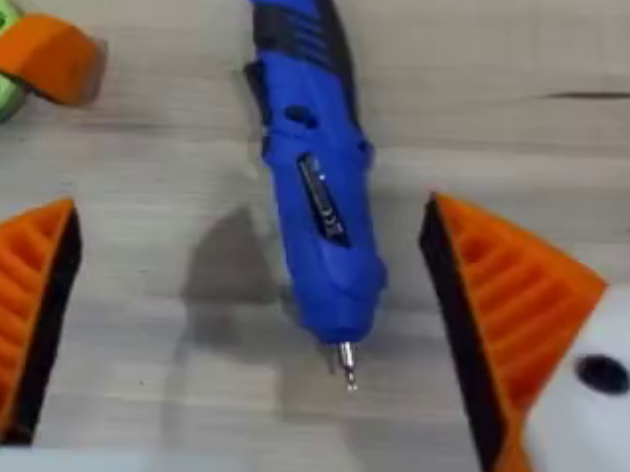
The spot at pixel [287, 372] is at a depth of 397 mm.
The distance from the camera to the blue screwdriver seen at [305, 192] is 356 mm.
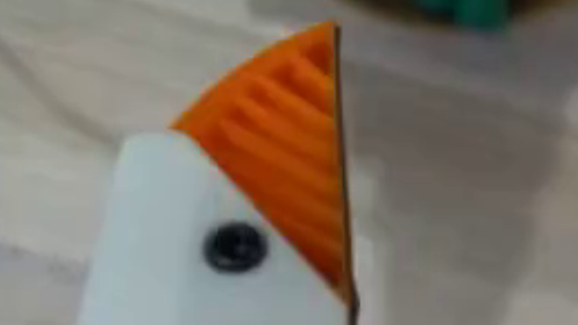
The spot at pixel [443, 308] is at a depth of 396 mm.
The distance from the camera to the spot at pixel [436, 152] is 374 mm.
